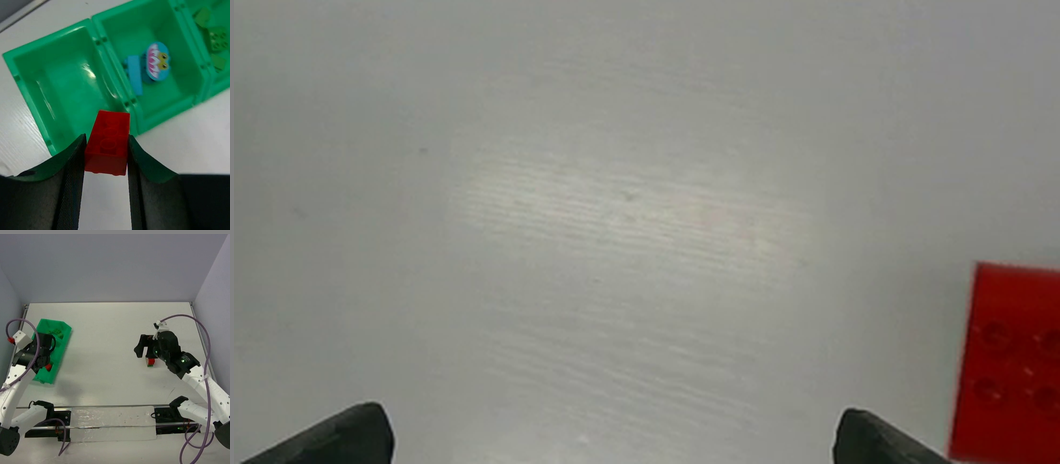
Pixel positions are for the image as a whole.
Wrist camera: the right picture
For alignment with the loose brick @ x=1020, y=368, would you move the gripper left or right?
1) left
2) right
-> 2
What's the remaining forward stroke to the loose brick @ x=1020, y=368?
1) 64 mm
2) 135 mm
3) 30 mm
-> 1
